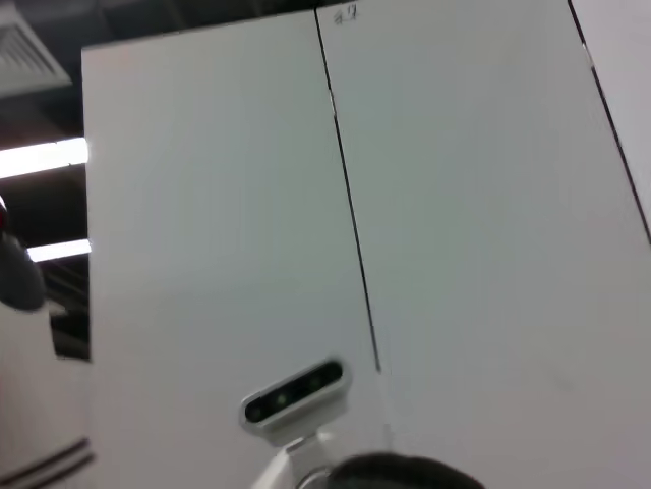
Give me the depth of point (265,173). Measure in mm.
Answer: 908 mm
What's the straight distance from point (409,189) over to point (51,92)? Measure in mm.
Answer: 2299 mm
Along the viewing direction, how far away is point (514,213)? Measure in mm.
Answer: 863 mm
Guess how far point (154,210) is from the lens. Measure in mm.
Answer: 904 mm
